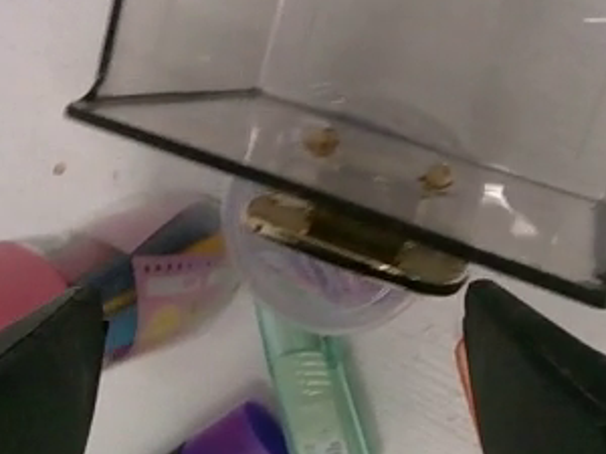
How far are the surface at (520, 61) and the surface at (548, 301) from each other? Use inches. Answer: 2.8in
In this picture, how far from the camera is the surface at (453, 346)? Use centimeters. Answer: 25.1cm
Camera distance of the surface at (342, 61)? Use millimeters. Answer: 249mm
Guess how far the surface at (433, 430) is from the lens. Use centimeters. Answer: 25.8cm
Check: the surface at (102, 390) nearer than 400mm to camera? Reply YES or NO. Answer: YES
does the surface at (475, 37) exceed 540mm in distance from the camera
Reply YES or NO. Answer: NO
